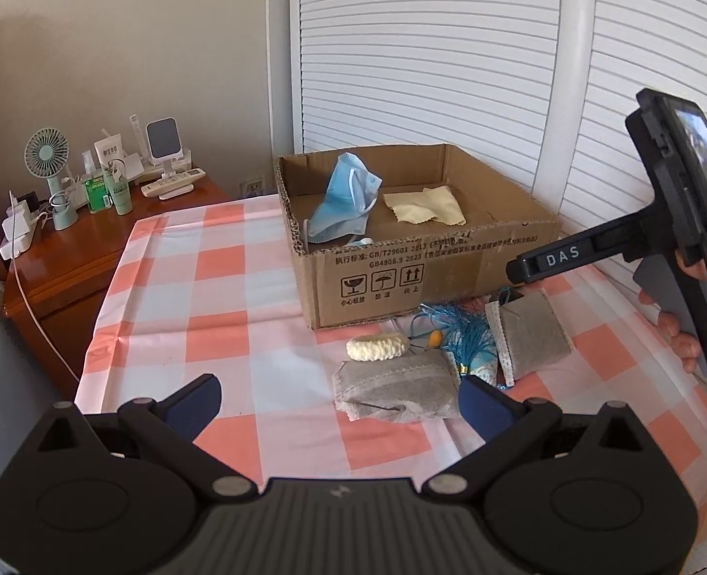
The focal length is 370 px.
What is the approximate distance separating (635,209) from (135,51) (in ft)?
3.476

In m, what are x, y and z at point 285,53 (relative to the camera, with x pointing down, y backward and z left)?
(-0.667, -0.882, 0.189)

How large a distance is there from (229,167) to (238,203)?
592mm

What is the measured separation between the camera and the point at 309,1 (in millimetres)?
738

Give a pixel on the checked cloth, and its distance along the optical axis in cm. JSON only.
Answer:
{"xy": [225, 314], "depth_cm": 32.1}

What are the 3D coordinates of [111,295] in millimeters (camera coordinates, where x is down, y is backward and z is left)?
(9, -342, 266)

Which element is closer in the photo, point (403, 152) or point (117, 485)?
point (117, 485)

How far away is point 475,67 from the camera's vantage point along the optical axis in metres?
0.519

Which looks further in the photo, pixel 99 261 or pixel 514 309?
pixel 99 261

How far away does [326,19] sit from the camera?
0.729 m

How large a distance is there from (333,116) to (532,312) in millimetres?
775

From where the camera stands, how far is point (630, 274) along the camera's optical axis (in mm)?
415

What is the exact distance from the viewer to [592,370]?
26.7 centimetres

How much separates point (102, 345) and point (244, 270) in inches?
6.57

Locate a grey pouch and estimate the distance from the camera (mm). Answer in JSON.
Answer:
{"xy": [396, 385], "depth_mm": 240}

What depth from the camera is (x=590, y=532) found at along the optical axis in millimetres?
40

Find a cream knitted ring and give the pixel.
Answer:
(378, 347)

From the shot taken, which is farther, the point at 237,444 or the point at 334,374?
the point at 334,374

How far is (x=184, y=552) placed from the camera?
0.039 meters

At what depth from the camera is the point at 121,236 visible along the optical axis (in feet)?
1.775
